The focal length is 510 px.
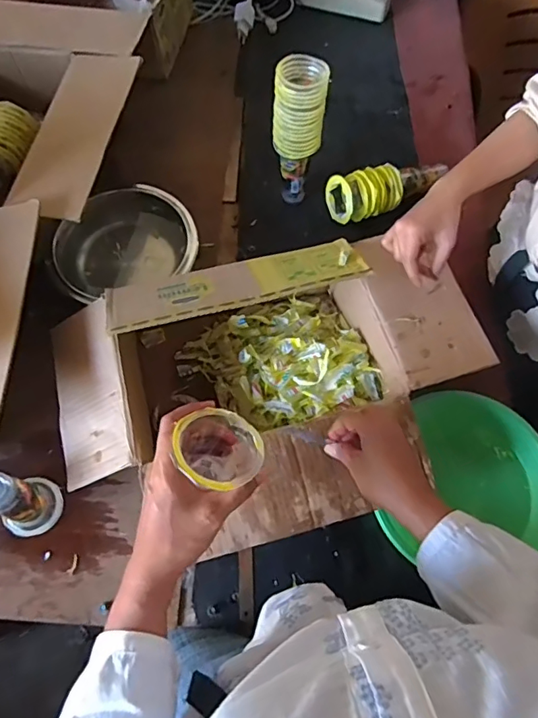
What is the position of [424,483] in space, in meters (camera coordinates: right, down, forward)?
(0.152, 0.121, 0.494)

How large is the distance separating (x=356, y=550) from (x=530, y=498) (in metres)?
0.24

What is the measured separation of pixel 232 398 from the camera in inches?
28.38

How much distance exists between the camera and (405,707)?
230 millimetres

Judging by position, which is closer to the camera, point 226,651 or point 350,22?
point 226,651

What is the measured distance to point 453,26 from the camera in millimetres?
1043

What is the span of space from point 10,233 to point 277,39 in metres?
0.70

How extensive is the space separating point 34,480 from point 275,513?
1.129 ft

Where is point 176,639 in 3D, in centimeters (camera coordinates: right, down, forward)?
(-11.3, 34.3, 62.0)

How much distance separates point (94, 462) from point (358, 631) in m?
0.42

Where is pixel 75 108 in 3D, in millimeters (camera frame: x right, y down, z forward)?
(-297, -384, 777)

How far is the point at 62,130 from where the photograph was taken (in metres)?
0.76

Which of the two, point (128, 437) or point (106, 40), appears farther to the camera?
point (106, 40)

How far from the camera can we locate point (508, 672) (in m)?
0.24

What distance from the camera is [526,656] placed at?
25.1cm

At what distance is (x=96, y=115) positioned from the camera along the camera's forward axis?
2.517 ft

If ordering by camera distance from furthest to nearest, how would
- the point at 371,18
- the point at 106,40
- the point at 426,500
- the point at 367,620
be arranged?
the point at 371,18 > the point at 106,40 > the point at 426,500 > the point at 367,620

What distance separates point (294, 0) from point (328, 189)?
532 millimetres

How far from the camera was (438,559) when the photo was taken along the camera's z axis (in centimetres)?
44.4

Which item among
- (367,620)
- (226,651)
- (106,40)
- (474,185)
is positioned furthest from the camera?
(106,40)

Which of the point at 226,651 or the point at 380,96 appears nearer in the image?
the point at 226,651

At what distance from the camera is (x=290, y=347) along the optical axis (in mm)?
718

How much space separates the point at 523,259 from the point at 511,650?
0.55 m
